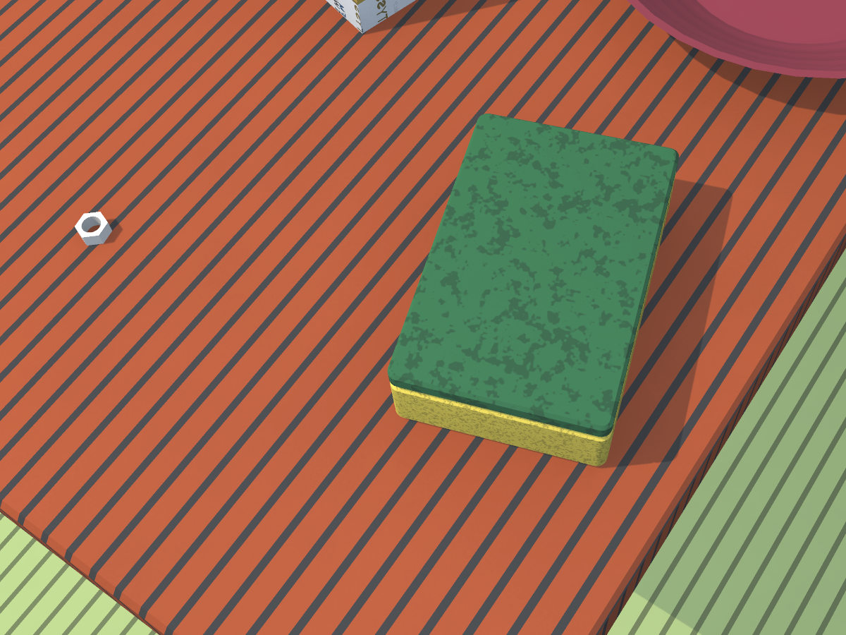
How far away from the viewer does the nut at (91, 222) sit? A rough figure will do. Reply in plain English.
About 15 in.
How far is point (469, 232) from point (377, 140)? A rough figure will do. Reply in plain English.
About 3 in.
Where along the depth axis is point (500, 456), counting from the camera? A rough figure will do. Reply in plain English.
Approximately 13 in.
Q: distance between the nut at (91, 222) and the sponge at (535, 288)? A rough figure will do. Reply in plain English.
Around 6 in.
